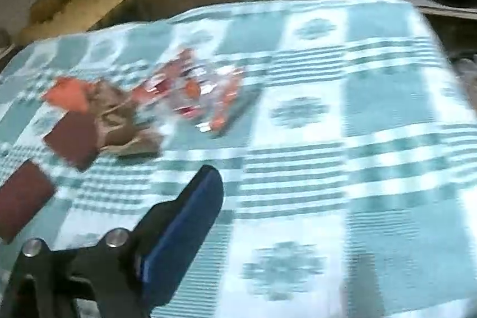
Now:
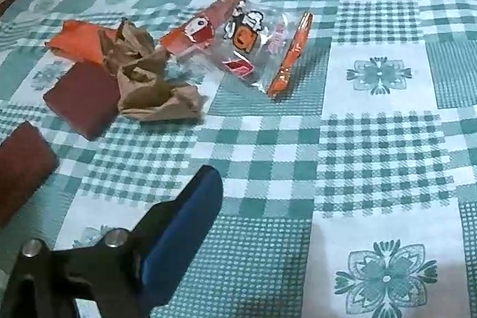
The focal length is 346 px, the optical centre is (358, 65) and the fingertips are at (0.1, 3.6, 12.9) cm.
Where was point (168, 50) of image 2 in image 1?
[137, 100]
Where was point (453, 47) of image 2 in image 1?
[368, 82]
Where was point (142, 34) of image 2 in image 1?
[115, 88]
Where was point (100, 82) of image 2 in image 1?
[86, 127]
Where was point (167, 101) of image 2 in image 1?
[132, 139]
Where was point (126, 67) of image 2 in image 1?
[103, 114]
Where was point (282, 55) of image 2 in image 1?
[222, 100]
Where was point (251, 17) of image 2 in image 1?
[196, 72]
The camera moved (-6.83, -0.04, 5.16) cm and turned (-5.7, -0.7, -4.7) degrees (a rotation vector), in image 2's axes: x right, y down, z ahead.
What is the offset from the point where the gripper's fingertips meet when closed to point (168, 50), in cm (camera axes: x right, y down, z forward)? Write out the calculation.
In image 1: (137, 100)
Lens distortion: too large to triangulate
Depth ≈ 23.6 cm
Right of the camera ≈ -14.6 cm
Down from the camera ≈ -1.1 cm
Offset = (right, down, depth) − fingertips = (-14.6, -1.1, 23.6) − (0.1, 3.6, 12.9) = (-14.7, -4.7, 10.7) cm
Between the fingers? no
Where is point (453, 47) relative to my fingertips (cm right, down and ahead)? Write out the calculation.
In image 1: (368, 82)
Lens distortion: small
With the camera's turn undone = (368, 82) rotated by (5.7, 0.7, 4.7) degrees = (372, 49)
Disparity in x = 372 − 453 = -81 px
Pixels from centre = 372 − 358 = 14 px
Depth = (focal length × move right − pixels from centre × move ahead) / disparity = (346 × (-6.83) − 14 × 5.16) / (-81) = (-2363.18 − 72.24) / (-81) = -2435.42 / (-81) = 30.1 cm
Right of the camera ≈ 8.4 cm
Down from the camera ≈ -1.6 cm
Offset = (right, down, depth) − fingertips = (8.4, -1.6, 30.1) − (0.1, 3.6, 12.9) = (8.3, -5.2, 17.2) cm
Between the fingers? no
